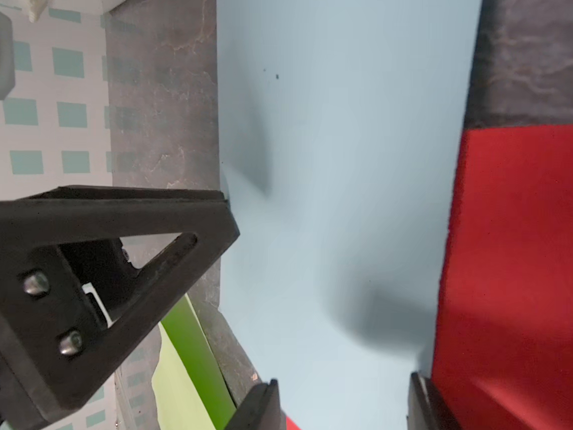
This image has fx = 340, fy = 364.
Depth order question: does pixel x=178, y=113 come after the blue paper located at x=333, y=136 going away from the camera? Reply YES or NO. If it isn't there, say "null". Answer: YES.
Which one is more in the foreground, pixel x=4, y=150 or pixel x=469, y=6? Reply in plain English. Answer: From the camera's viewpoint, the closer of pixel x=4, y=150 and pixel x=469, y=6 is pixel x=469, y=6.
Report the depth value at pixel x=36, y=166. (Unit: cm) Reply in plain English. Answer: From where the picture was taken, pixel x=36, y=166 is about 49.7 centimetres away.
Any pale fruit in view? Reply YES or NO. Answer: NO.
